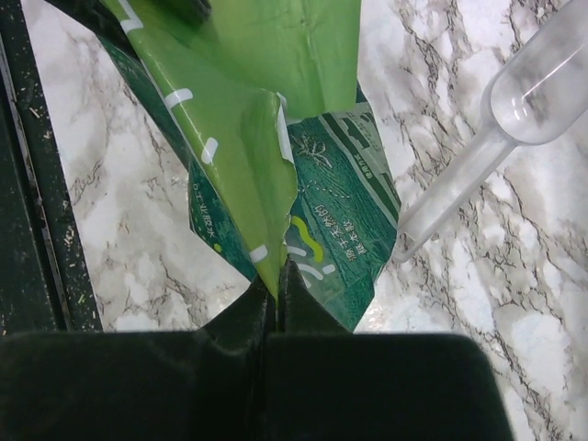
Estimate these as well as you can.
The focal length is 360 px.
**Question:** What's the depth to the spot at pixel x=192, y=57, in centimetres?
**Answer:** The spot at pixel x=192, y=57 sits about 10.8 cm away.

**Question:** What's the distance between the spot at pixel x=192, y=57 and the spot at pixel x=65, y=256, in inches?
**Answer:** Looks like 10.0 in.

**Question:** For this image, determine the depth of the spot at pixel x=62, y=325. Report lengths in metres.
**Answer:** About 0.291 m.

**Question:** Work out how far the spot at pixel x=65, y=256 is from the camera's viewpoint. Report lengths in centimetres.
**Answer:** It's 29.2 cm away.

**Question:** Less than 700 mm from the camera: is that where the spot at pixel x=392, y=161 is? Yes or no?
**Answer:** yes

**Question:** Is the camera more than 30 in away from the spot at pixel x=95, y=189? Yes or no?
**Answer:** no

